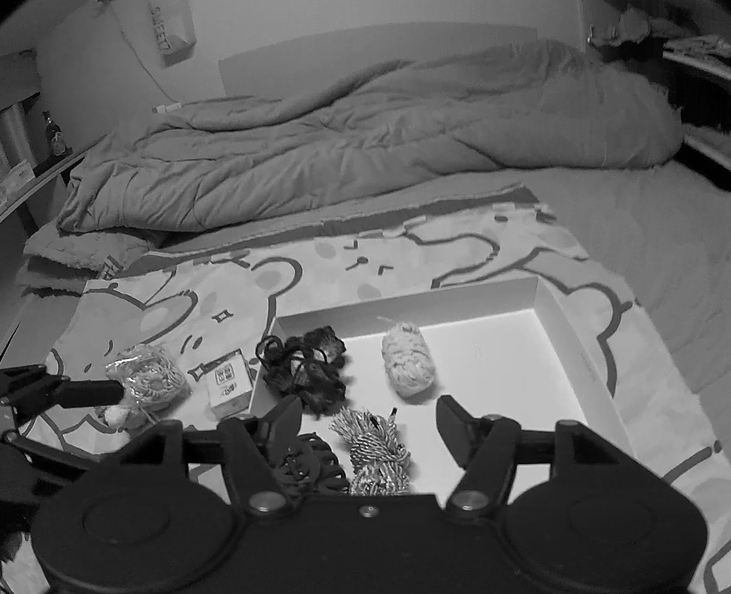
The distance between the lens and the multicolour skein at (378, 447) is 10.2 inches.
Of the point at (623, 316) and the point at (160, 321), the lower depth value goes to the point at (623, 316).
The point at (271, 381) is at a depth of 13.1 inches.
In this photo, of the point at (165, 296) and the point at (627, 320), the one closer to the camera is the point at (627, 320).
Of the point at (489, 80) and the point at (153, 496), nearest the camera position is the point at (153, 496).
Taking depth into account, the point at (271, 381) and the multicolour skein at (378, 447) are 5.3 inches apart.
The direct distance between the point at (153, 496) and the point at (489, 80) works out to 43.7 inches.
